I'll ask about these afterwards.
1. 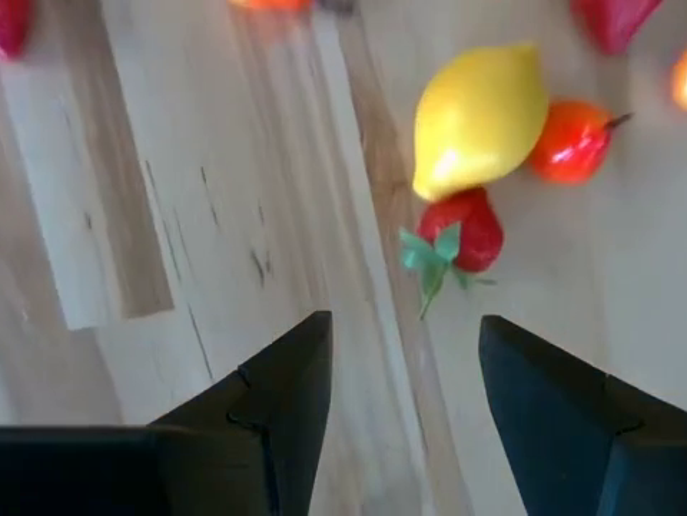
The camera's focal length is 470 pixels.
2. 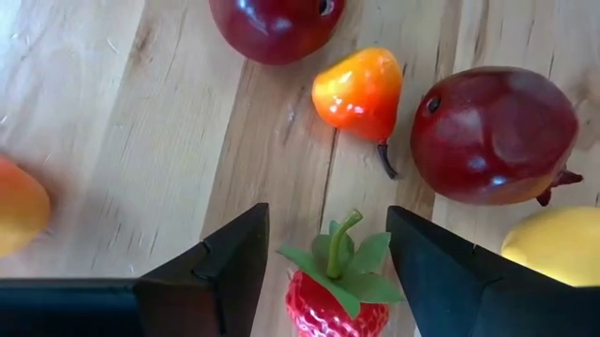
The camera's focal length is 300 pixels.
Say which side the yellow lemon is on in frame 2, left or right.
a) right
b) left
a)
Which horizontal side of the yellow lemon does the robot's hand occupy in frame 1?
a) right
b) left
b)
